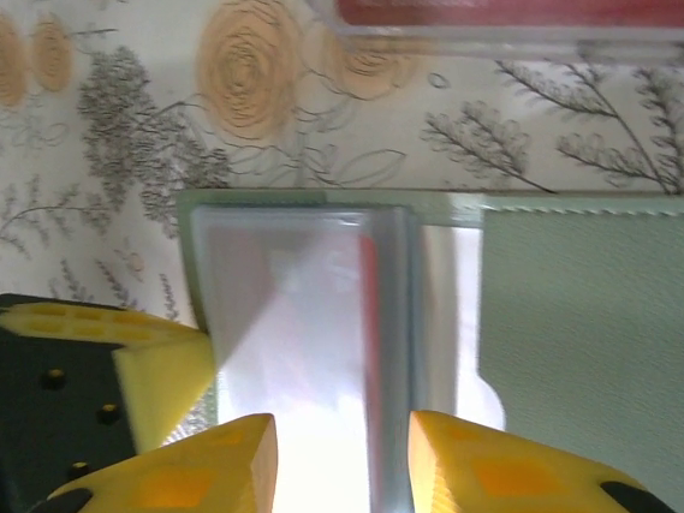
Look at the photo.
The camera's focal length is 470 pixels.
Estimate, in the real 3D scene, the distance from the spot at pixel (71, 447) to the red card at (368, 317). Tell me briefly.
Close to 88 mm.

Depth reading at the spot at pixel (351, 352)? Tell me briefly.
It's roughly 120 mm from the lens.

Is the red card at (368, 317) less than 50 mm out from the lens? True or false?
false

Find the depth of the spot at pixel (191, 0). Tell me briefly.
It's about 141 mm away.

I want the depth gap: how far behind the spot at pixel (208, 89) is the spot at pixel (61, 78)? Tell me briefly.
About 41 mm.

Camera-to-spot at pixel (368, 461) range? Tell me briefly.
Its depth is about 125 mm.

